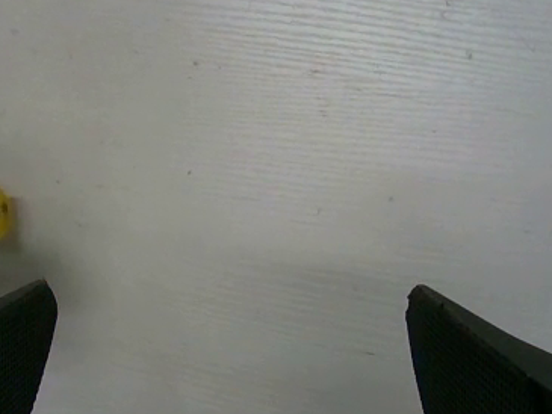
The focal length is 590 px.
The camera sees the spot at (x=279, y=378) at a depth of 0.317 m.
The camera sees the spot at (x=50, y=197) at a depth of 0.343 m.
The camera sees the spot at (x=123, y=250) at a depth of 0.334 m.
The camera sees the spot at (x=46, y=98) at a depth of 0.343 m.
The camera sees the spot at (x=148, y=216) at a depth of 0.331 m.
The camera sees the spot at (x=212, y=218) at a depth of 0.323 m.
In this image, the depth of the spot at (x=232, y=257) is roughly 0.321 m.
